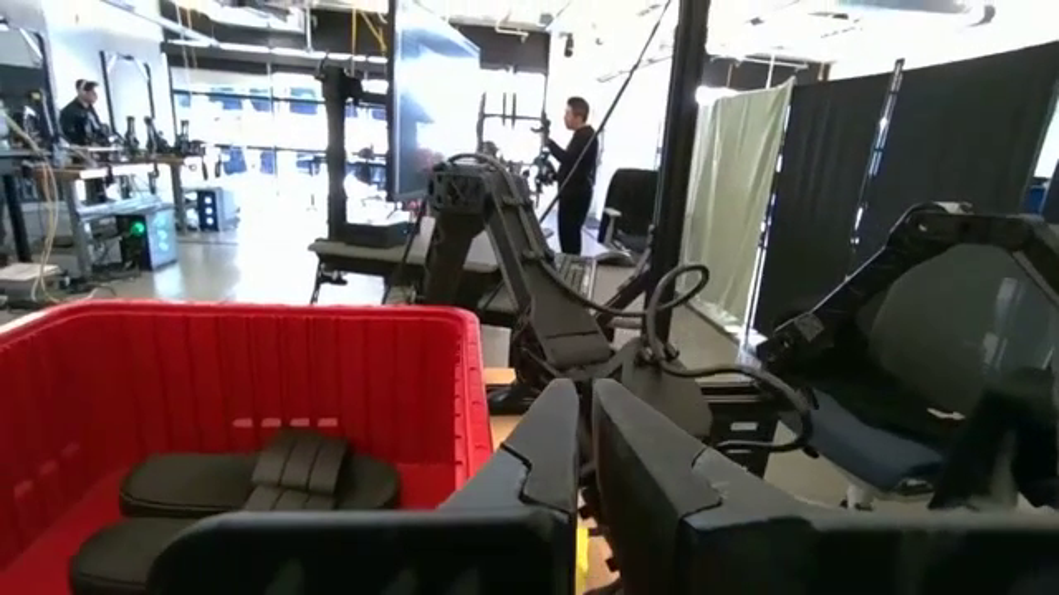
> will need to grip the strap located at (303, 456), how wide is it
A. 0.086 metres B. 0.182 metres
A
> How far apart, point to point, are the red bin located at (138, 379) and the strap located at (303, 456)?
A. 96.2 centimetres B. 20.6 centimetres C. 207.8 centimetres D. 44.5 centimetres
B
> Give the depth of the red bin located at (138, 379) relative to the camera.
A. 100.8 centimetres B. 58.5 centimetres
B
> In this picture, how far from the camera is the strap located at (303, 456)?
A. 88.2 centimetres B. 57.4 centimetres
B
